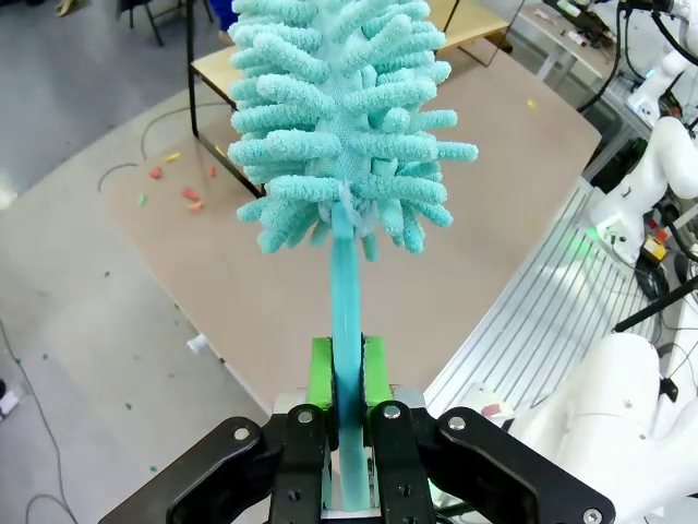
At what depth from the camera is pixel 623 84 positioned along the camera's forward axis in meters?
1.68

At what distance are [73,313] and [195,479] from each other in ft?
5.30

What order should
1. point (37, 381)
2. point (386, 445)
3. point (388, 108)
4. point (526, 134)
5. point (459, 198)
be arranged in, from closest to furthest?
point (386, 445) < point (388, 108) < point (459, 198) < point (526, 134) < point (37, 381)

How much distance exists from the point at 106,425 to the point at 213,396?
0.43m

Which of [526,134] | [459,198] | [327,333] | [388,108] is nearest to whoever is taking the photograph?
[388,108]

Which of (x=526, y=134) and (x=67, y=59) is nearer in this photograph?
(x=526, y=134)

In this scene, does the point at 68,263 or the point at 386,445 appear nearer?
the point at 386,445

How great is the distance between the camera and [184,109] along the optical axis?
6.143ft

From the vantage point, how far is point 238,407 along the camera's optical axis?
1.32 meters

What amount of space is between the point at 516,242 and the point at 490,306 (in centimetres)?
16.1

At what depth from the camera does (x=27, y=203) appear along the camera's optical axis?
1437mm

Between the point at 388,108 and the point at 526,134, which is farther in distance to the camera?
the point at 526,134

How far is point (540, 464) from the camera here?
8.1 cm

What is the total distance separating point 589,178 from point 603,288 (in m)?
1.43

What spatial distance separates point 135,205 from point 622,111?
6.925ft

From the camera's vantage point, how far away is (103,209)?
1.52 meters

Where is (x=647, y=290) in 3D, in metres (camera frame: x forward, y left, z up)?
(0.948, -0.891, -0.069)

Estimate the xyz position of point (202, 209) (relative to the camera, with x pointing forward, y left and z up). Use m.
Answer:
(0.603, 0.237, 0.094)

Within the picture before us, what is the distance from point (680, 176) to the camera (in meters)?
0.69

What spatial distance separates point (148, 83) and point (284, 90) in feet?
7.81

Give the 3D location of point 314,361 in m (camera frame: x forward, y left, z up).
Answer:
(0.133, 0.012, -0.032)

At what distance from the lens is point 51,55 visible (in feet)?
6.27

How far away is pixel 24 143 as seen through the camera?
1.57 metres
